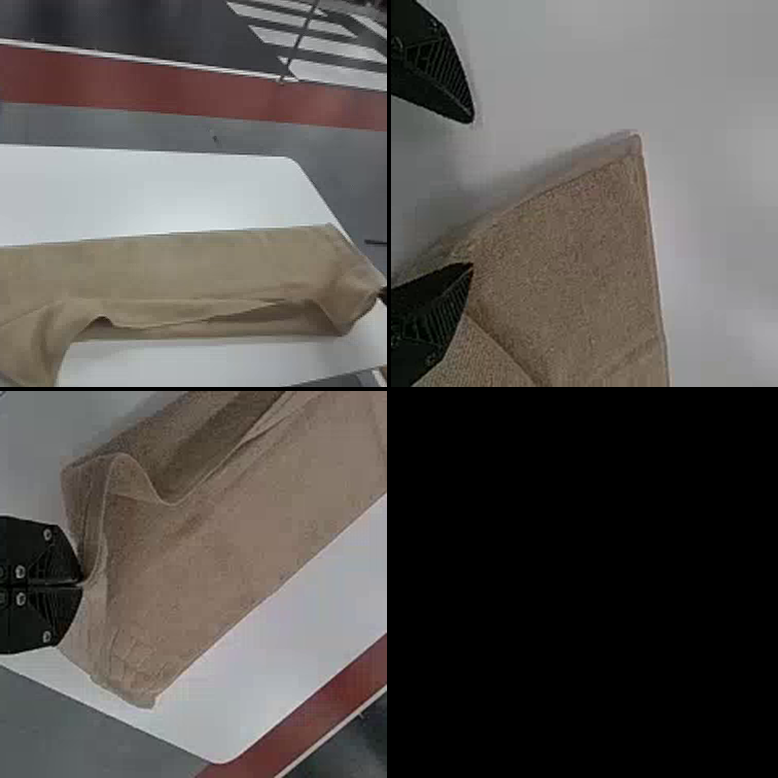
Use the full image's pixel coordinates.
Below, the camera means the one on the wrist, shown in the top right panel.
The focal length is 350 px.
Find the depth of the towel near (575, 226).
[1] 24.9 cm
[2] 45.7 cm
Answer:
[1]
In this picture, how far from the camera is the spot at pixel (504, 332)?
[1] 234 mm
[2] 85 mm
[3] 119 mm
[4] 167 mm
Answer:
[1]
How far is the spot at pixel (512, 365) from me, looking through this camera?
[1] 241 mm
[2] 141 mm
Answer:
[1]
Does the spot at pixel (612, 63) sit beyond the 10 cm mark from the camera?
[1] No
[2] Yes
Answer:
[2]
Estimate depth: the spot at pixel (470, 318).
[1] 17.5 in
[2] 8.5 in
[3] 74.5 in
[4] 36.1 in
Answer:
[2]
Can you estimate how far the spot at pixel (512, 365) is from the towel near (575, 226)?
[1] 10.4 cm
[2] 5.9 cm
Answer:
[1]
